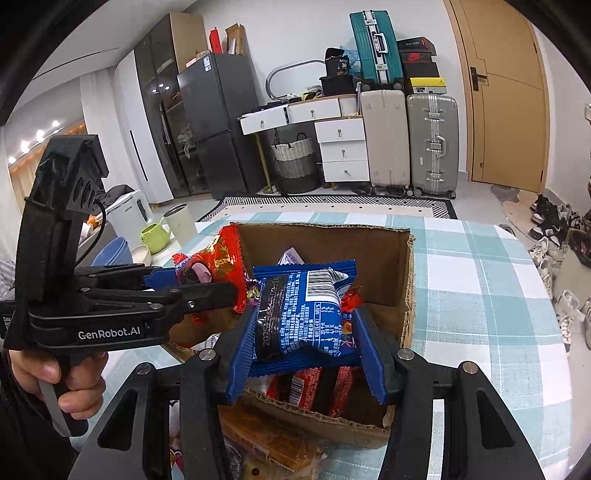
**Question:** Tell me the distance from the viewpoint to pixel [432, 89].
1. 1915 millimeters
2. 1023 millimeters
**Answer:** 2. 1023 millimeters

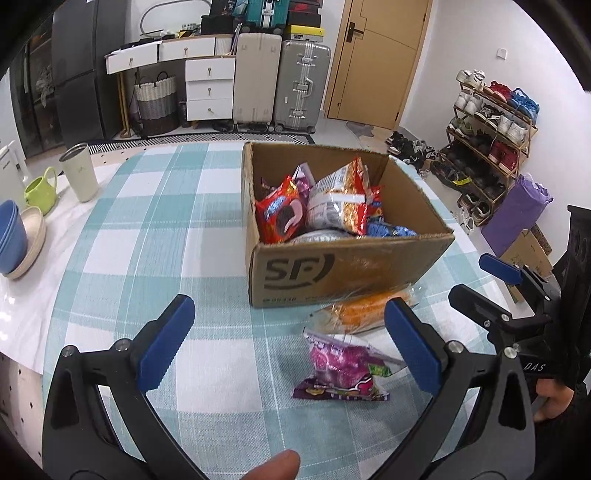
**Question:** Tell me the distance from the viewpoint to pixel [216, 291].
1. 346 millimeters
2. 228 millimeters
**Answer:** 2. 228 millimeters

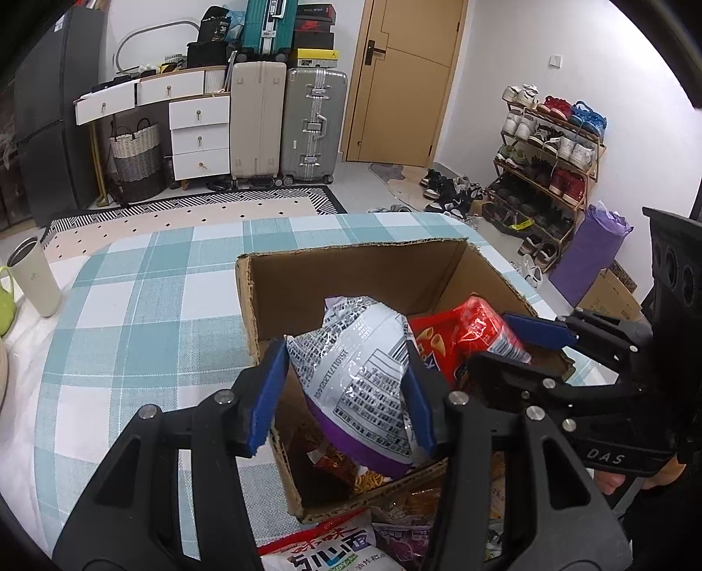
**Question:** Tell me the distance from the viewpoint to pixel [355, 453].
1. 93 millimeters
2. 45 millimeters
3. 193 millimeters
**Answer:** 1. 93 millimeters

